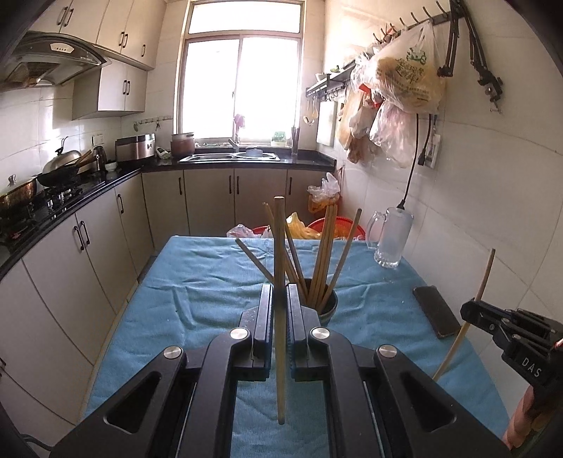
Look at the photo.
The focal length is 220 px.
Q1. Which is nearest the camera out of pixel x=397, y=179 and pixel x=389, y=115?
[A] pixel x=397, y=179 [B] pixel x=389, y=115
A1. B

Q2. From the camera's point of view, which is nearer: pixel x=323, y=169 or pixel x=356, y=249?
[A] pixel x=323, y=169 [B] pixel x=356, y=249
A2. B

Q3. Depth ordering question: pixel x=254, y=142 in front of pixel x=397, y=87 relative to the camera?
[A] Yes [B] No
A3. B

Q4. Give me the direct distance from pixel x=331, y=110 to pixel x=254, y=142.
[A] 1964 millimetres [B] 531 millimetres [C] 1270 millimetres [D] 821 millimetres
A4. D

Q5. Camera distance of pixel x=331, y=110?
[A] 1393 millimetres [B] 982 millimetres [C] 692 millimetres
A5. A

